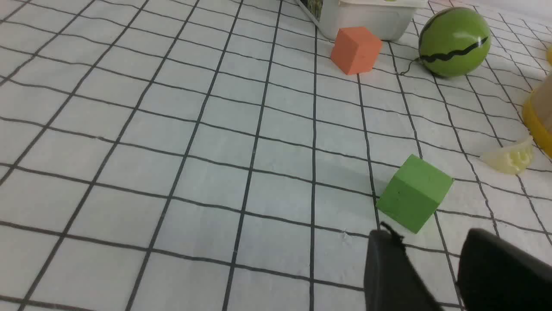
Grasp planning: width of the green cube?
=> About 3.4 cm
